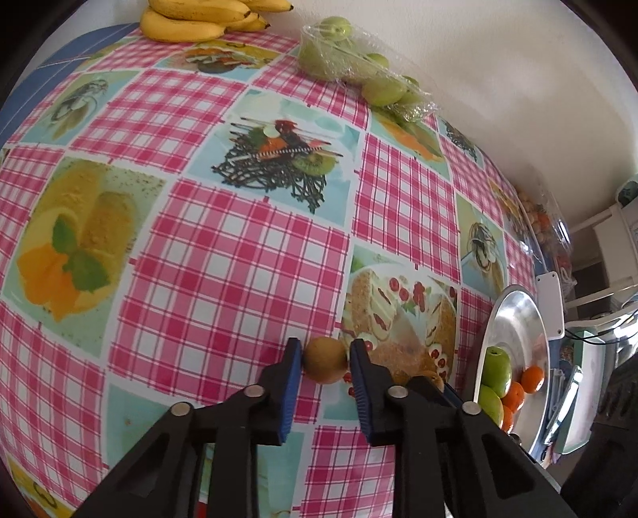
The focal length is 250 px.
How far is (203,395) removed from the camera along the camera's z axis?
0.343 ft

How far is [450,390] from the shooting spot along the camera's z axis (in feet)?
0.456

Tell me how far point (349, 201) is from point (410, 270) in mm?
70

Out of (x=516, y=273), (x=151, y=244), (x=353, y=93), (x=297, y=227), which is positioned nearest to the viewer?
(x=151, y=244)

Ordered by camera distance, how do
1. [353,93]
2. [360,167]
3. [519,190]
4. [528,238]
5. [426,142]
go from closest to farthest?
[360,167] < [353,93] < [426,142] < [528,238] < [519,190]

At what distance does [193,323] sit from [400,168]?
0.216 meters

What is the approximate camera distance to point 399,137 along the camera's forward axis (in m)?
0.227

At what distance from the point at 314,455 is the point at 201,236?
0.470ft

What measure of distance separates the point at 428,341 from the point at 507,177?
18.13 inches

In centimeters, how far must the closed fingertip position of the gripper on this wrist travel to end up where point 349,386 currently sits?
3.4

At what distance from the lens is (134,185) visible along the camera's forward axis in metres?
0.112

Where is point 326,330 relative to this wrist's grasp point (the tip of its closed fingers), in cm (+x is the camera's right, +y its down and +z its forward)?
(0.2, -0.6, 1.1)

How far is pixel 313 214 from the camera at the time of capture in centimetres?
15.7

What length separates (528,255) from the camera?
1.037ft

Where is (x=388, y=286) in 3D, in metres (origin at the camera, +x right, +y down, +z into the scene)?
(0.045, 0.004, 0.167)

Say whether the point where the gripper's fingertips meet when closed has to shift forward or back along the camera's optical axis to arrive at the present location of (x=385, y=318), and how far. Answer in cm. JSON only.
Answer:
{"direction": "forward", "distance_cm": 2.9}

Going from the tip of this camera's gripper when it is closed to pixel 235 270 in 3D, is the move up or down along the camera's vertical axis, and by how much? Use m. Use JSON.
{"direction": "up", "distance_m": 0.040}

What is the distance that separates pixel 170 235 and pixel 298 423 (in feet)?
0.420

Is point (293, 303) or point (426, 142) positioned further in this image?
point (426, 142)

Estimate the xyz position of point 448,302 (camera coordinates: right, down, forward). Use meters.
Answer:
(0.108, 0.019, 0.191)

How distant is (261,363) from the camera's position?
122 mm

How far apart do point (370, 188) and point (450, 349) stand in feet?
0.488

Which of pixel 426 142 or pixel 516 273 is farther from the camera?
pixel 516 273

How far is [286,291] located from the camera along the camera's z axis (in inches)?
5.43

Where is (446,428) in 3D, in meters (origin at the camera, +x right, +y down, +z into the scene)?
(0.039, 0.047, 0.061)

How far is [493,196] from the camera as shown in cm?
30.2

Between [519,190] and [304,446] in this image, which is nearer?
[304,446]
